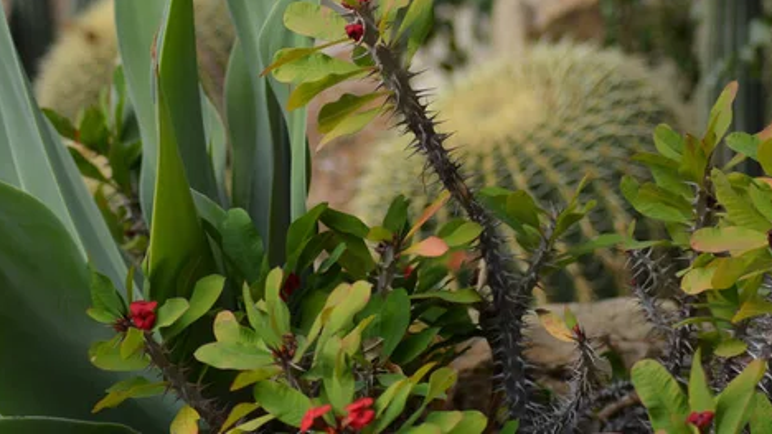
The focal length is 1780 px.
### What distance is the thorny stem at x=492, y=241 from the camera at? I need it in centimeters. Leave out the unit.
124.0

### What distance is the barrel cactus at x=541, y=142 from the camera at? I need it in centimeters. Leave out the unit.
251.2

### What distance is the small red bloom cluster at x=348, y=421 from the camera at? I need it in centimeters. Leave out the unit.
104.3

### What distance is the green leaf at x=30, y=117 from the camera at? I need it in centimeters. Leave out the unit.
127.0

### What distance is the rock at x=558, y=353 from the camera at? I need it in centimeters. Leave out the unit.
149.2

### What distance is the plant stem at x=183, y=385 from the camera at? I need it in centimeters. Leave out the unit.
115.3

